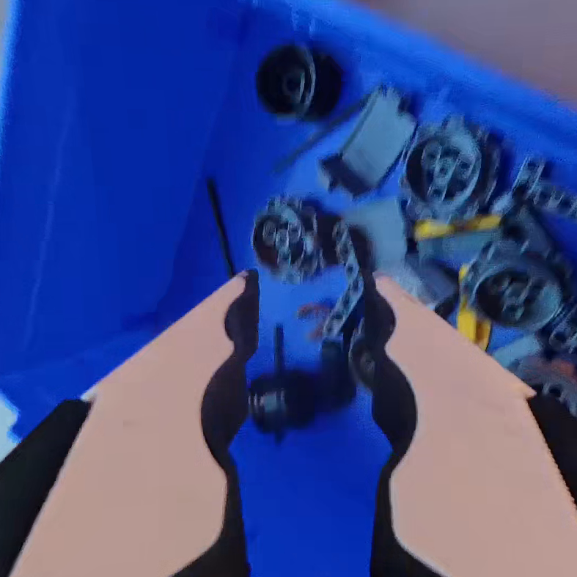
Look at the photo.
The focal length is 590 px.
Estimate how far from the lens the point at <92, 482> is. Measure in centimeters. 8.0 cm
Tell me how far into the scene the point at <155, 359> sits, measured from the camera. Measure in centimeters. 10.5 cm
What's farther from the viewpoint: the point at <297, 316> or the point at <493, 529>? The point at <297, 316>
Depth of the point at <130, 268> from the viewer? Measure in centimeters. 31.9 cm
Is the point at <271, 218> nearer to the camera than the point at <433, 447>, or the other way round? The point at <433, 447>
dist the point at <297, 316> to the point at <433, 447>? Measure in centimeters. 21.0 cm
